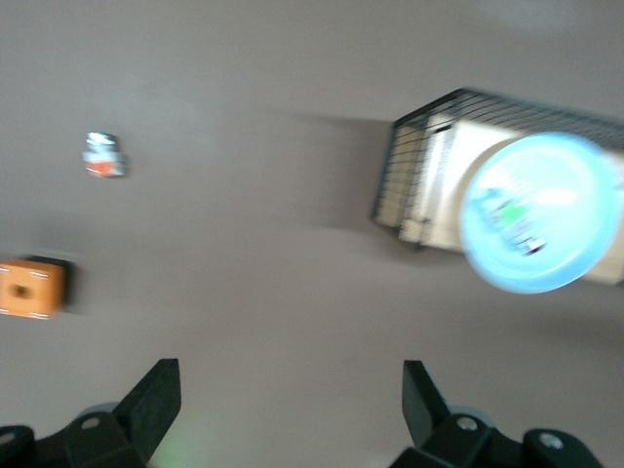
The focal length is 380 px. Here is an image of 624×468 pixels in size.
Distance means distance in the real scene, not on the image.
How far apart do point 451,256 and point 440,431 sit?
0.56 meters

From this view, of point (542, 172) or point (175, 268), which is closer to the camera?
point (542, 172)

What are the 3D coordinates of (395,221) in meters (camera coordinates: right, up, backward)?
(0.124, 0.025, -0.583)

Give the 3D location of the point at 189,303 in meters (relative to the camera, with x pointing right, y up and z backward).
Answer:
(-0.211, -0.110, -0.634)

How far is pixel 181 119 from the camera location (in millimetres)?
579

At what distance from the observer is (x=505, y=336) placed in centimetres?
65.6

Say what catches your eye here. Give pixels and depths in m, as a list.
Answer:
- button (517, 220): 0.439 m
- plate (569, 175): 0.431 m

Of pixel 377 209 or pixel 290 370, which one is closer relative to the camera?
pixel 377 209

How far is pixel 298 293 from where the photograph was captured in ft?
2.08

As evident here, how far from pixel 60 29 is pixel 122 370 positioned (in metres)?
0.55

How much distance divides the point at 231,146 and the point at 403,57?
0.30 metres

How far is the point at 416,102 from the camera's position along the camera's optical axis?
1.909ft

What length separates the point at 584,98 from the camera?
1.920ft

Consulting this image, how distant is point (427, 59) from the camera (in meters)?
0.57

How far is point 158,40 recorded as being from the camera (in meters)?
0.56

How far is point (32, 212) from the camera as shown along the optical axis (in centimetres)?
60.0

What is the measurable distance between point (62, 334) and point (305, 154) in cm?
51.3
